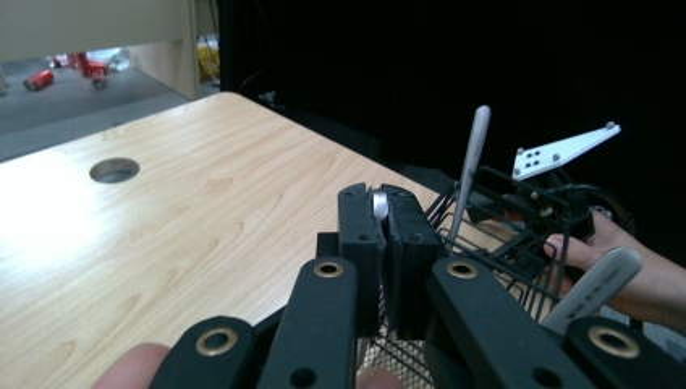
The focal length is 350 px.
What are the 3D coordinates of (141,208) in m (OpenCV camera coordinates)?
(-0.209, 0.014, 0.362)

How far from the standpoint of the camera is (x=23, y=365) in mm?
235

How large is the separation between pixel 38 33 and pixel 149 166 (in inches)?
52.57

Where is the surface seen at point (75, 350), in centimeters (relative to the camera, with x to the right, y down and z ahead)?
(-19.0, 11.0, 24.7)

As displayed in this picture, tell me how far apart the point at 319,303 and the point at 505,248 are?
306 mm

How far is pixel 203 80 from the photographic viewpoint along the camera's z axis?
6.584 ft

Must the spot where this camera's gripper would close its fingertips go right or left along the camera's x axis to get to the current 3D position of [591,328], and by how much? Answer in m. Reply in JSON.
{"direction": "right", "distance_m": 0.031}

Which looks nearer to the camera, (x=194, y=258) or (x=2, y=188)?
(x=194, y=258)

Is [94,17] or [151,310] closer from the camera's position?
[151,310]

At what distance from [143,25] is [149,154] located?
146.2 cm

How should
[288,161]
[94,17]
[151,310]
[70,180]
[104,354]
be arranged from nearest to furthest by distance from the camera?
[104,354] → [151,310] → [70,180] → [288,161] → [94,17]

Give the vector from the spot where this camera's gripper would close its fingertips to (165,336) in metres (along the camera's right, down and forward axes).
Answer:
(-0.144, 0.100, 0.152)

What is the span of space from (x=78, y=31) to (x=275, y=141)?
1.387 meters

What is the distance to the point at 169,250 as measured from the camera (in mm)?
327

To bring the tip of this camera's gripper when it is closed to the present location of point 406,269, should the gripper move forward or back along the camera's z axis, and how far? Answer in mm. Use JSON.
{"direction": "back", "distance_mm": 33}

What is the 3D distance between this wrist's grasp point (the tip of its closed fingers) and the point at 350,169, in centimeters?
36.7

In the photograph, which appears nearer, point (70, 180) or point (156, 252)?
point (156, 252)

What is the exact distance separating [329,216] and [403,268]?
1.052 feet

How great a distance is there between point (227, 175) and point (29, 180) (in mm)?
198

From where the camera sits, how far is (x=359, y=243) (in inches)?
3.15

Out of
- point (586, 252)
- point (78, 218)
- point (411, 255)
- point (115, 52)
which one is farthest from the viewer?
point (115, 52)

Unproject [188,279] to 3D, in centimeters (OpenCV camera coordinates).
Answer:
(-13.6, 7.4, 30.7)

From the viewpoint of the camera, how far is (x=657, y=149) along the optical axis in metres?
0.596

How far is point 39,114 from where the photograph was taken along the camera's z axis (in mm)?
1602

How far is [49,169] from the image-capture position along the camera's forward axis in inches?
15.05

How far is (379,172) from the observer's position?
1.592ft

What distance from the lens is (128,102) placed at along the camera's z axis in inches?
71.27
